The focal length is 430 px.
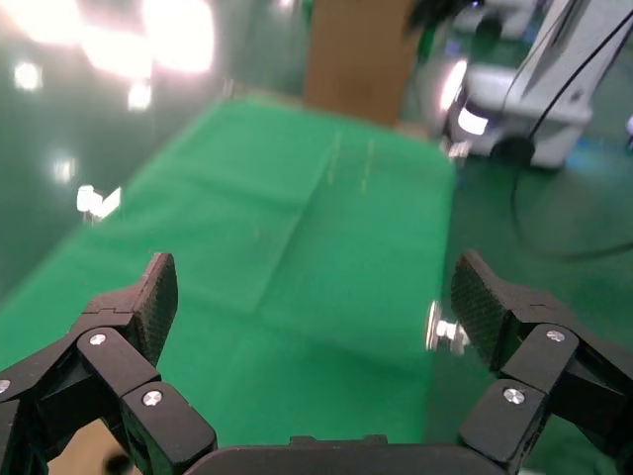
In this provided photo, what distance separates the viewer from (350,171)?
941 mm

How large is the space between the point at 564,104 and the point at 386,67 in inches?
43.56

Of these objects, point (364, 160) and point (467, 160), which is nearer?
point (364, 160)

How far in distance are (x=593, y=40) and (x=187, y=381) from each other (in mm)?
2360

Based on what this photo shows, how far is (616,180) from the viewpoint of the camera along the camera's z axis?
2629mm

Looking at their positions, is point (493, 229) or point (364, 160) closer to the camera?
point (364, 160)

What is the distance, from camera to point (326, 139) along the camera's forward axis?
1.026 metres

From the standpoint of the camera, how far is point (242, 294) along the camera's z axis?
2.145 feet

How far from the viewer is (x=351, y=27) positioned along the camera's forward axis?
1.670 m

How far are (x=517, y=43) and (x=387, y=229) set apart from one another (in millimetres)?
4398

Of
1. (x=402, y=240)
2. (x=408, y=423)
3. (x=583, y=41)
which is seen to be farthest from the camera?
(x=583, y=41)

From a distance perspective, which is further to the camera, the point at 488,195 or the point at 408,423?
the point at 488,195

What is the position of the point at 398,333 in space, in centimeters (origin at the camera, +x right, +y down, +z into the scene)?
(12.0, 14.4, 65.0)

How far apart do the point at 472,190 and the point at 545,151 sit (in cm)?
53.5

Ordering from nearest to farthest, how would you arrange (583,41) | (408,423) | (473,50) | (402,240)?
(408,423) → (402,240) → (583,41) → (473,50)

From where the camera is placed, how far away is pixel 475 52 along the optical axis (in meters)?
3.936

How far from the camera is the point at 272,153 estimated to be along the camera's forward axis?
0.945 m

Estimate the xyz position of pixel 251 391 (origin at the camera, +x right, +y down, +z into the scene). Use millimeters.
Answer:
(-84, 198, 545)

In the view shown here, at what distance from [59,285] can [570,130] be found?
8.241 feet

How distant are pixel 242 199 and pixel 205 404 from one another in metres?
0.408

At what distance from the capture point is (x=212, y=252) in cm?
70.7

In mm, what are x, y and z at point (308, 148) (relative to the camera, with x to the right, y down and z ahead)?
(-21, -201, 984)

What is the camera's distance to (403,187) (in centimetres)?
93.0
